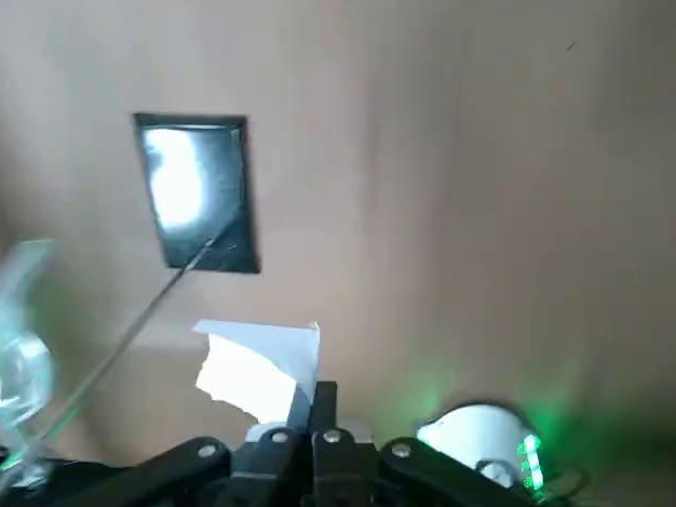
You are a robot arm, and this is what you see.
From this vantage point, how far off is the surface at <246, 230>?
53.2 centimeters
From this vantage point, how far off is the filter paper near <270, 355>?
15.5 centimeters
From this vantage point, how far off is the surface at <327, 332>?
60.8 centimeters
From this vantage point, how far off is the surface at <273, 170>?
49.6 centimeters
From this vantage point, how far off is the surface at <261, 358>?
15.7 centimeters
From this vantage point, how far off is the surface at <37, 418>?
79.2 centimeters
